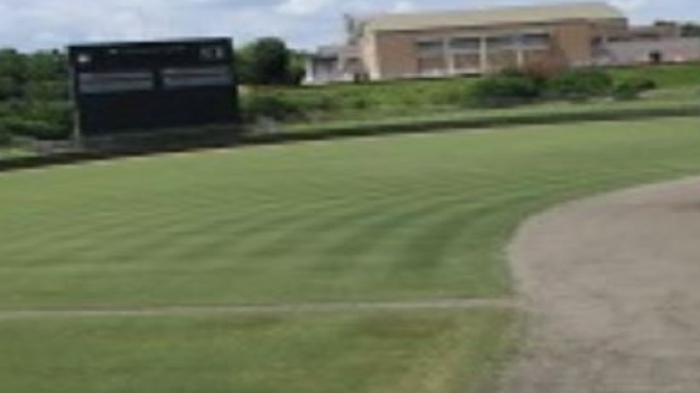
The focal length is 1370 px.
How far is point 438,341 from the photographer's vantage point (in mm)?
19877

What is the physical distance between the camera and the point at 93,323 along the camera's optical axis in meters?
23.3

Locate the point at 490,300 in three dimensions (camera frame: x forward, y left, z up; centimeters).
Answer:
(2298, -236, -175)

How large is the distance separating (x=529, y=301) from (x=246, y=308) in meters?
4.87

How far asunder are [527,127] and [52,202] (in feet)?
109

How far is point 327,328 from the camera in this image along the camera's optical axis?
70.0 feet

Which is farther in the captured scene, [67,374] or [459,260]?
[459,260]

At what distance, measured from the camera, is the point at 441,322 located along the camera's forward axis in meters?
21.2

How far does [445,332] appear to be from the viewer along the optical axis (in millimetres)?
20499

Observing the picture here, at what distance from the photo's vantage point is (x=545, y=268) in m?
25.9

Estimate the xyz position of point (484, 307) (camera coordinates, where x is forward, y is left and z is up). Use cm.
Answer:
(2234, -220, -182)

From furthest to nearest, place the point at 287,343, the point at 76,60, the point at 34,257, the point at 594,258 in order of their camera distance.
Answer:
the point at 76,60 > the point at 34,257 > the point at 594,258 > the point at 287,343

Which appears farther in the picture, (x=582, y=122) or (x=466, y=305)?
(x=582, y=122)

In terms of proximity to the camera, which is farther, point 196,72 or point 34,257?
point 196,72

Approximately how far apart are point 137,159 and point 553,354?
1985 inches

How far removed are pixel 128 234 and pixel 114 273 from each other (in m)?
6.77

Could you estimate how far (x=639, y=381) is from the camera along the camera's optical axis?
16.7 metres

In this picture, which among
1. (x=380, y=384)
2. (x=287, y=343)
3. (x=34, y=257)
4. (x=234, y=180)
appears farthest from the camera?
(x=234, y=180)

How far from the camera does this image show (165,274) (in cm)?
2840

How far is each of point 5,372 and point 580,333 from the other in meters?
8.33

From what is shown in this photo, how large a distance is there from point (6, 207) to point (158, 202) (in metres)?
6.08

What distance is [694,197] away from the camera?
3561cm

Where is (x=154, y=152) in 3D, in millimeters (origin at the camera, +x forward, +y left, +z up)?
(69878, 9969, 2250)
